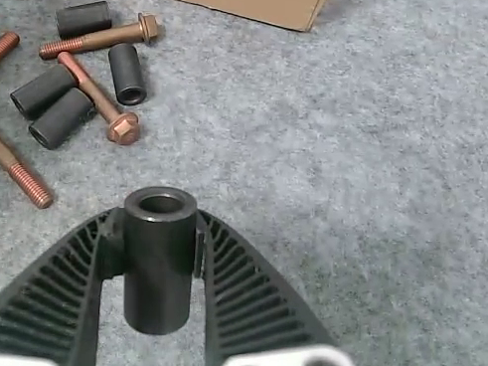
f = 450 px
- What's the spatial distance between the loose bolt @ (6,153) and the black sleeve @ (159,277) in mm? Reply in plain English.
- In the real scene, the loose bolt and the black sleeve are separated by 150 millimeters, point to point.
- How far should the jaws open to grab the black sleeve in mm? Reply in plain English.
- The width across the black sleeve works out to 19 millimeters.
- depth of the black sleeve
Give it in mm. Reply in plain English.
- The black sleeve sits 121 millimeters from the camera.
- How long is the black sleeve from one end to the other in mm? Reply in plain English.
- Tip to tip, the black sleeve measures about 42 millimeters.
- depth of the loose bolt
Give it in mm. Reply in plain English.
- The loose bolt lies at roughly 239 millimeters from the camera.
